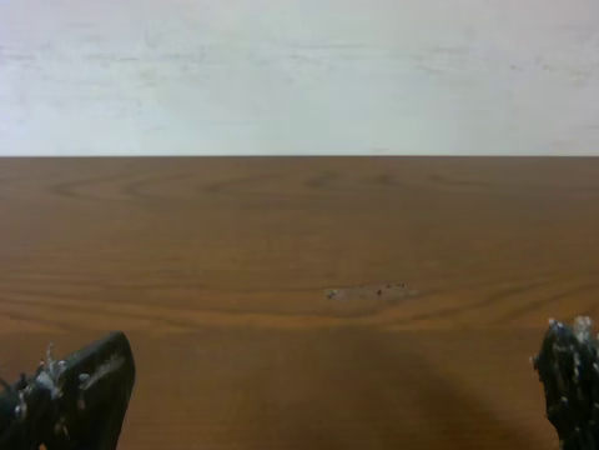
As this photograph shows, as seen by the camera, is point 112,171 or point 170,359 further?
point 112,171

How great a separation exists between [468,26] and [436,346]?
42.6cm

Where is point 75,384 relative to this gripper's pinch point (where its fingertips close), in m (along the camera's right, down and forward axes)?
(-0.047, -0.005, -0.017)

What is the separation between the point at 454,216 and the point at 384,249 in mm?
110

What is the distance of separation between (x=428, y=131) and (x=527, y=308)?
32.8cm

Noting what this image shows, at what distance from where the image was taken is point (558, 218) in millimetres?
451

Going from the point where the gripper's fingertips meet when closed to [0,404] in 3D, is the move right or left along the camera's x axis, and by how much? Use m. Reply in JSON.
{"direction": "left", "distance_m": 0.053}

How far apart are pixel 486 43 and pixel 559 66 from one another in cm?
11.3

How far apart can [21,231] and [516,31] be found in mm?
645

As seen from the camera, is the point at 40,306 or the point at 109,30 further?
the point at 109,30

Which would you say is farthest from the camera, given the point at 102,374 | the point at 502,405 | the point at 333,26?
the point at 333,26

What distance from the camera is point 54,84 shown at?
0.577 meters

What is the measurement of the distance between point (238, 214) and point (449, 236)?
9.38 inches

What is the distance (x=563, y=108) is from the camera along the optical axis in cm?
56.0

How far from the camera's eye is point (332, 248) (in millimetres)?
414

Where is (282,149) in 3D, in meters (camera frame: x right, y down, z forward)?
(-0.024, -0.113, 0.610)

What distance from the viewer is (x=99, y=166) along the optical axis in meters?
0.597

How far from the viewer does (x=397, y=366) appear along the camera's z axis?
0.289m

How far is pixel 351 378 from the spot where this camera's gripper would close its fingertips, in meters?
0.205

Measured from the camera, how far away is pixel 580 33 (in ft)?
1.671

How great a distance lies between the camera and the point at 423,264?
1.271 ft

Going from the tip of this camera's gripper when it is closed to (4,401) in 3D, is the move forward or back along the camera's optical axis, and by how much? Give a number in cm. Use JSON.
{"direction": "back", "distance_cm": 2.7}

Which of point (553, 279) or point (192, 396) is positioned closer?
point (192, 396)

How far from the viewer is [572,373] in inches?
3.13

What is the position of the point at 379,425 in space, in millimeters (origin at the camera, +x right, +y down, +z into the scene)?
(51, 126, 252)

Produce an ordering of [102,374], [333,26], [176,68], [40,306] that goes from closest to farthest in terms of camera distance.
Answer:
[102,374]
[40,306]
[333,26]
[176,68]

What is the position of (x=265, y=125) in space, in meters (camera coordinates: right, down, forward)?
(-0.048, -0.144, 0.592)
